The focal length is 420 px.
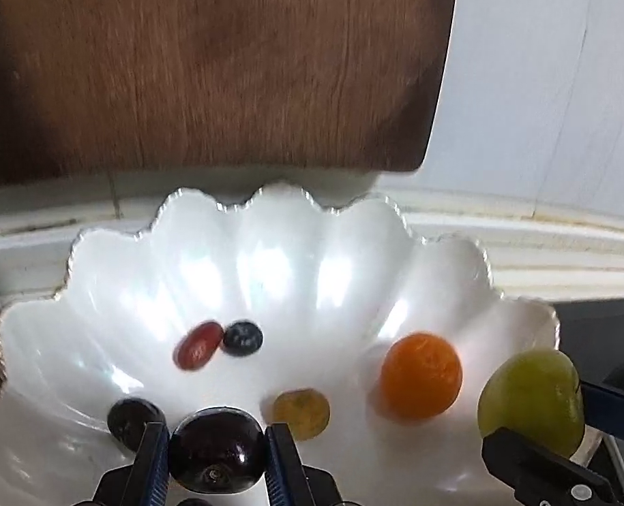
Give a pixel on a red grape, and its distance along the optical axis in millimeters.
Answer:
(200, 345), 216 millimeters

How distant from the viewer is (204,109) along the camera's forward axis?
0.200 meters

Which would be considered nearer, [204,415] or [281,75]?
[204,415]

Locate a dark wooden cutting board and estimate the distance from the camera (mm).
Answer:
(193, 22), 171 mm

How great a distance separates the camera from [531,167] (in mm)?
313

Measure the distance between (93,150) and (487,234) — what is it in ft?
0.964

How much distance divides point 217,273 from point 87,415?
11.3 cm

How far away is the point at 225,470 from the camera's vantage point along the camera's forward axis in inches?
3.93

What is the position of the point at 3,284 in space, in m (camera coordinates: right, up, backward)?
(-0.218, -0.015, -0.241)

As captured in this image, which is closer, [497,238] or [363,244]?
[363,244]

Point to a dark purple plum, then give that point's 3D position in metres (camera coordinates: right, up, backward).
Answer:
(217, 449), at (-0.024, -0.052, -0.101)

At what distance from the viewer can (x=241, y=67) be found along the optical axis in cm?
19.1

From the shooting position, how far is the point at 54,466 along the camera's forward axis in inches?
5.28

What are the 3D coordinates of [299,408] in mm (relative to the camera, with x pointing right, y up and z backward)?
(-4, -73, -189)

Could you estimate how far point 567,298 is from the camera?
0.343 metres

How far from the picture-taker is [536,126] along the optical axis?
0.289m

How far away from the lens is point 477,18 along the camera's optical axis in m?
0.227

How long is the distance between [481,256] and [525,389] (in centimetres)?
12.0

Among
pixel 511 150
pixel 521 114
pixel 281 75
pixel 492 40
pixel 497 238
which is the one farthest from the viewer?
pixel 497 238

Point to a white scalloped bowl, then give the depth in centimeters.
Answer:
(276, 213), 26.0 centimeters

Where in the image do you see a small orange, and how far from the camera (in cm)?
(419, 372), 20.3 cm

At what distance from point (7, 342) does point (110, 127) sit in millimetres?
118

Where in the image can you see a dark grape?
(134, 421)
